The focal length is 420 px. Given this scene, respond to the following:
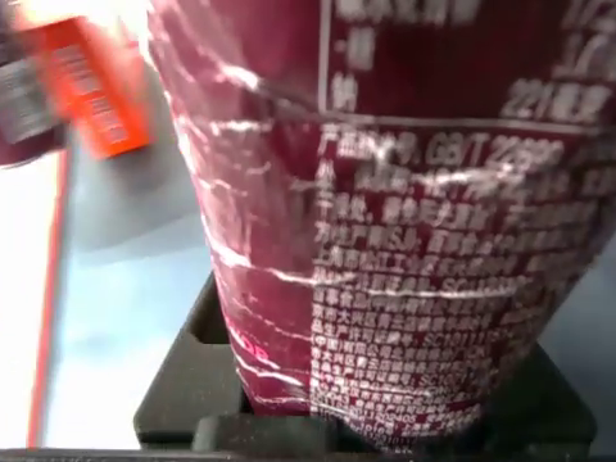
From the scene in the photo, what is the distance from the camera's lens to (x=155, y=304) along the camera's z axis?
0.250 m

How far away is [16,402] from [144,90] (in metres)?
0.285

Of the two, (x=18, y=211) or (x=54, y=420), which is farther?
(x=18, y=211)

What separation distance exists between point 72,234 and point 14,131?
0.333 feet

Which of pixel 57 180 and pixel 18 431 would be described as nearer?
pixel 18 431

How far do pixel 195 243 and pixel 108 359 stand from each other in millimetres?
86

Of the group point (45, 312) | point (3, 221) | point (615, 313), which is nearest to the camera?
point (615, 313)

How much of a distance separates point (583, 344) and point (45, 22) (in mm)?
353

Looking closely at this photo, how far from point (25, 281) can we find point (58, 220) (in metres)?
0.052

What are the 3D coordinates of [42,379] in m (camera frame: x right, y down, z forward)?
(-0.142, 0.080, 0.226)

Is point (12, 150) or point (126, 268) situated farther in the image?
point (126, 268)

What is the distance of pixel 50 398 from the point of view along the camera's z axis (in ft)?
0.718

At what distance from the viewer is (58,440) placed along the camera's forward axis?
204mm

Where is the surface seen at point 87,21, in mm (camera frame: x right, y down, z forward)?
(-142, -135, 269)

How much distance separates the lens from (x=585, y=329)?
0.673ft

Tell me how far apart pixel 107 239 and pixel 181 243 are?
53 millimetres

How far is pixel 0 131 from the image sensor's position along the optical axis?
201mm

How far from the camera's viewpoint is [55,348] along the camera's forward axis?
23.7cm

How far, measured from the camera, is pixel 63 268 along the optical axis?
10.71 inches

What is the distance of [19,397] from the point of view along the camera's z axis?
0.221m

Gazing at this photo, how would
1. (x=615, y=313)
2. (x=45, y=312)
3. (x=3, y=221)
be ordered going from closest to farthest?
1. (x=615, y=313)
2. (x=45, y=312)
3. (x=3, y=221)

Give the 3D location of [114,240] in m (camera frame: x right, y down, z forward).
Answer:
(-0.130, 0.006, 0.284)

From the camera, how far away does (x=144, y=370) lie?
224 mm
